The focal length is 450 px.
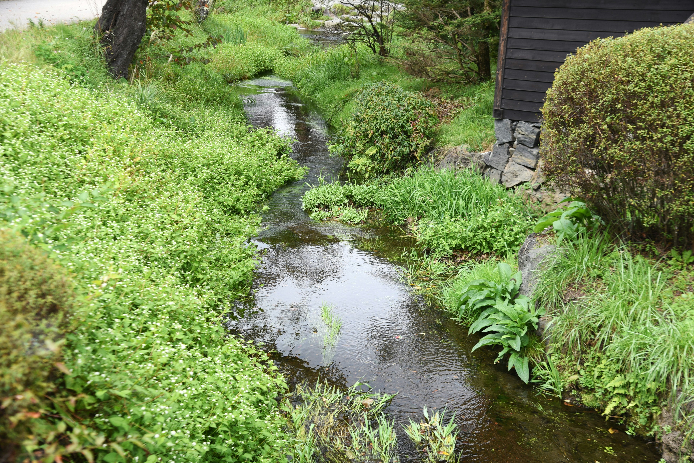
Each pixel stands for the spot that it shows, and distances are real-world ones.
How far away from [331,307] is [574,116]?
3235 mm

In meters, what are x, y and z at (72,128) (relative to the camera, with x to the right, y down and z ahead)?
(-3.24, -1.21, 5.30)

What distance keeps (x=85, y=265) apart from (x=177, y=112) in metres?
6.69

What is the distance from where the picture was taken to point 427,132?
853 cm

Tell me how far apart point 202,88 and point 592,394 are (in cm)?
1072

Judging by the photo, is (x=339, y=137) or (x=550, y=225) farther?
(x=339, y=137)

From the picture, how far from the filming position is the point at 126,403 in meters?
2.18

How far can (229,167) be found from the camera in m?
7.36

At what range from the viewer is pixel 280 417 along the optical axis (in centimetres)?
334

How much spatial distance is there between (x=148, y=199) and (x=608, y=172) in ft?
16.1

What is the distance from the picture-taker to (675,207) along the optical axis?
3969 millimetres

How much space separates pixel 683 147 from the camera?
12.5 ft

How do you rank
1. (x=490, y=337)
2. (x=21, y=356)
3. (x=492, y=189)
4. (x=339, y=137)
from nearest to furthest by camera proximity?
1. (x=21, y=356)
2. (x=490, y=337)
3. (x=492, y=189)
4. (x=339, y=137)

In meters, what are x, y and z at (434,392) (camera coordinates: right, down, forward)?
(0.77, 1.42, 3.96)

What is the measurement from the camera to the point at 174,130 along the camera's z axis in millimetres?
7887

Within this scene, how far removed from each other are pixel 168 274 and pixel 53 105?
2.90 meters

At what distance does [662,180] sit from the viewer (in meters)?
3.99

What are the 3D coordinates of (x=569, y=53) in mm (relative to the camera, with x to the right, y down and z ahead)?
(3010, -2403, 6082)

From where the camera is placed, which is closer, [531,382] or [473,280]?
[531,382]

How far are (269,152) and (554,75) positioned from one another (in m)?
5.38

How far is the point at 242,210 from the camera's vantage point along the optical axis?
22.1ft

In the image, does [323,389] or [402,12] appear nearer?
[323,389]

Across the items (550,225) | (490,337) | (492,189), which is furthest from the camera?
(492,189)
